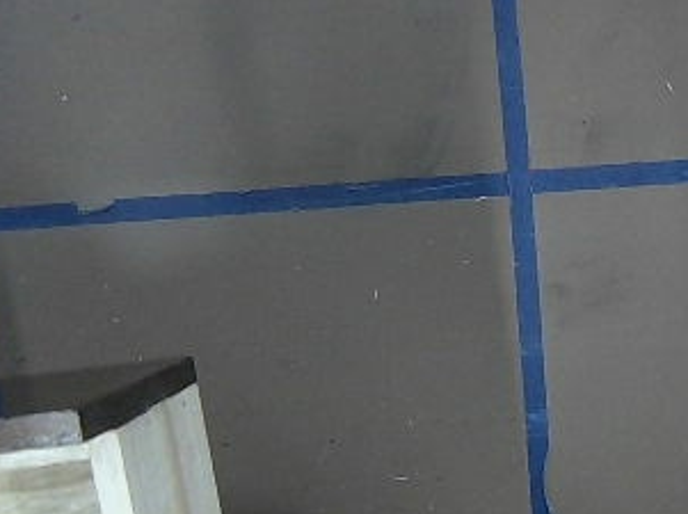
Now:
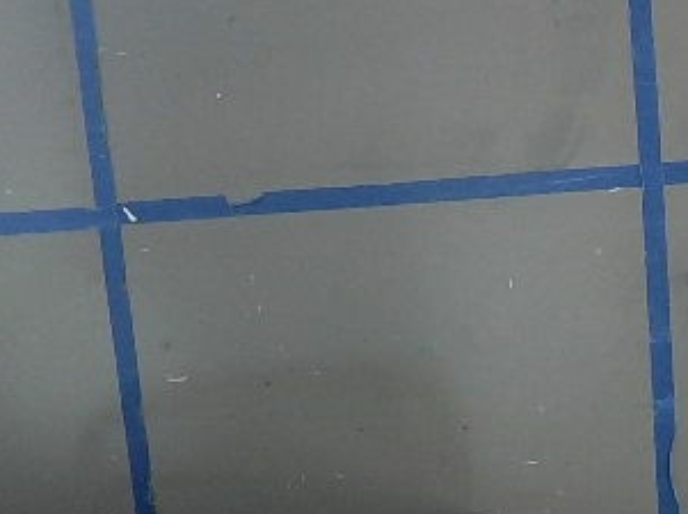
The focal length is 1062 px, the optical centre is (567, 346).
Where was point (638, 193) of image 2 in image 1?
[506, 201]
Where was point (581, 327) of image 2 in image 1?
[450, 340]
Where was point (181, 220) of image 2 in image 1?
[30, 228]
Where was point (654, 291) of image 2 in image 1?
[524, 303]
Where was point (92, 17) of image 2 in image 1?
out of view
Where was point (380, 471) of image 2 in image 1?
[246, 486]
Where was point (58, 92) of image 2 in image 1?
out of view
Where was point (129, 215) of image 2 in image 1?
out of view
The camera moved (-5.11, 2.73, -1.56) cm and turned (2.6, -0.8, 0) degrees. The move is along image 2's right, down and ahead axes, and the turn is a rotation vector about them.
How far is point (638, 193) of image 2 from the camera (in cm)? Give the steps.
In image 1: (506, 201)
Lens distortion: small
Without the rotation = (506, 201) rotated by (-2.6, 0.8, 0) degrees = (521, 250)
Parallax in x = 521 - 638 = -117 px
Pixels from centre = 521 - 567 = -46 px
Depth = (focal length × move right - pixels from centre × move ahead) / parallax = (1062 × (-5.11) - (-46) × (-1.56)) / (-117) = (-5426.82 - 71.76) / (-117) = -5498.58 / (-117) = 47.0 cm
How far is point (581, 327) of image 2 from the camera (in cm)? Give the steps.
In image 1: (450, 340)
Lens distortion: small
Without the rotation = (450, 340) rotated by (-2.6, 0.8, 0) degrees = (465, 388)
Parallax in x = 465 - 581 = -116 px
Pixels from centre = 465 - 567 = -102 px
Depth = (focal length × move right - pixels from centre × move ahead) / parallax = (1062 × (-5.11) - (-102) × (-1.56)) / (-116) = (-5426.82 - 159.12) / (-116) = -5585.94 / (-116) = 48.2 cm
